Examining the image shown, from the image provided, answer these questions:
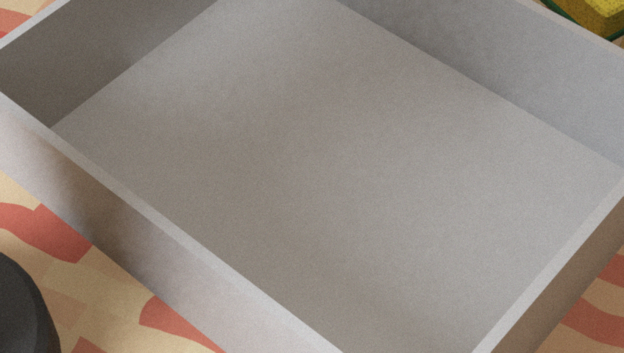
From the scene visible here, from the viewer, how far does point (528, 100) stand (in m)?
0.55

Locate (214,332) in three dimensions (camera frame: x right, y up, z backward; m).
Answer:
(-0.043, -0.069, -0.467)

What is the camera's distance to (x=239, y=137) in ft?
1.79

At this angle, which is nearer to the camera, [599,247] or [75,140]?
[599,247]

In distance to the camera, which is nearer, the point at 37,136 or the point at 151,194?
the point at 37,136

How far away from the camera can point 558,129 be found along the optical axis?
1.788 feet

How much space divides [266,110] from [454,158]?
0.337ft

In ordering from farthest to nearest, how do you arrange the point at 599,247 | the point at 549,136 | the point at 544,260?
the point at 549,136, the point at 544,260, the point at 599,247

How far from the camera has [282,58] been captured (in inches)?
22.82

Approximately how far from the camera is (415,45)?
0.58 m

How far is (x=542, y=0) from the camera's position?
1.983ft

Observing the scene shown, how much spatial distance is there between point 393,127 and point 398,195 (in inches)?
1.73

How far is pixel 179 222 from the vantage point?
51.4cm

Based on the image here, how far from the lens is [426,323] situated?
1.567 ft

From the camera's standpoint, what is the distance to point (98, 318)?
1.593 feet

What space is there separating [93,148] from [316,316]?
153 mm

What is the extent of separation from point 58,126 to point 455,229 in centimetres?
21.5

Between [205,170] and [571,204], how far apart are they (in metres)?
0.18

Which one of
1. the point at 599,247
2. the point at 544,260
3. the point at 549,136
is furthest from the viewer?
the point at 549,136

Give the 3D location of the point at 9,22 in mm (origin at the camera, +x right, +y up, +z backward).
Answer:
(-175, 89, -605)

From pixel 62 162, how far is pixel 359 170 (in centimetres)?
15.1

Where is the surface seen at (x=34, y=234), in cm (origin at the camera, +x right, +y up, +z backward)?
(-13.6, -2.8, -51.5)
